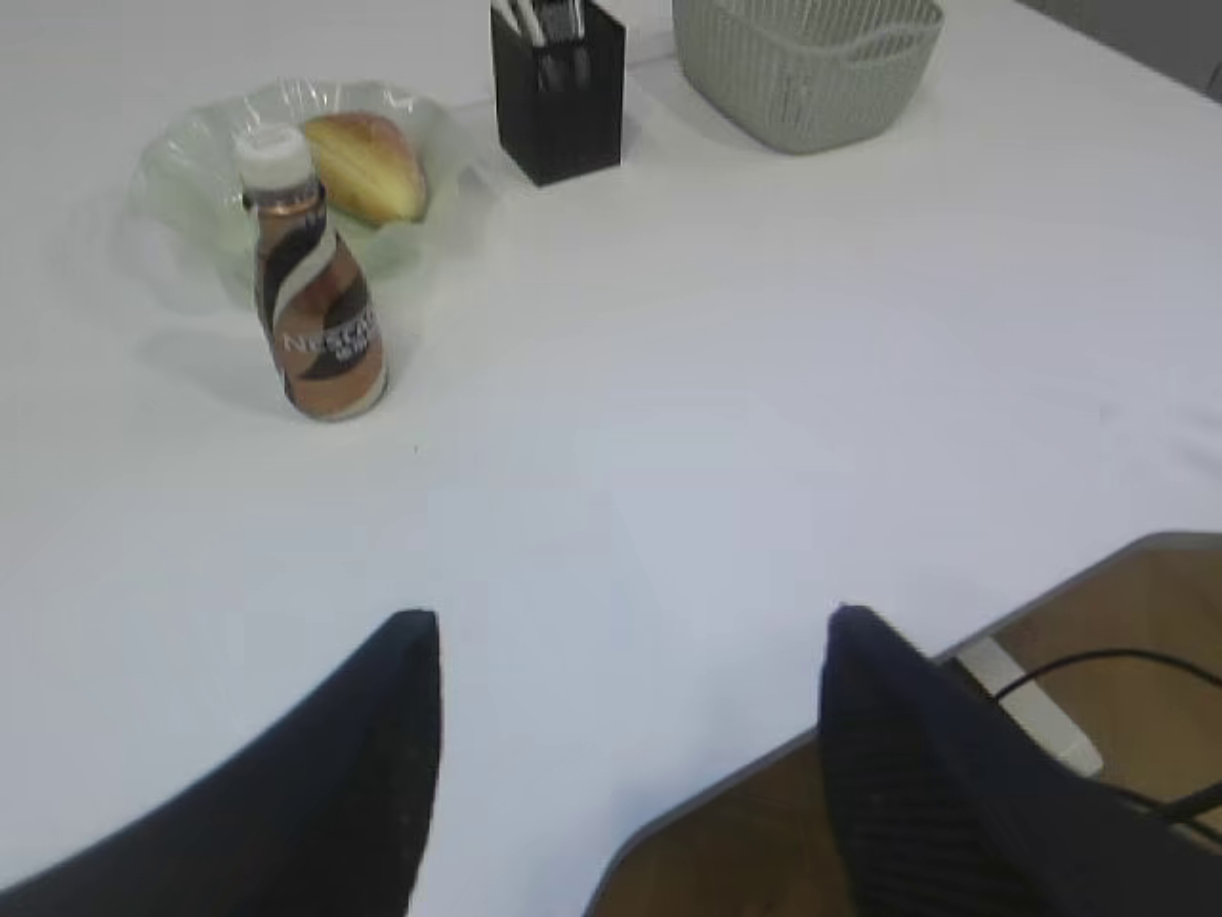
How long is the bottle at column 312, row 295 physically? 16 cm.
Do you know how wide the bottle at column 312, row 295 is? 5 cm.
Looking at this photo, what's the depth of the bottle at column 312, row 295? 46 cm.
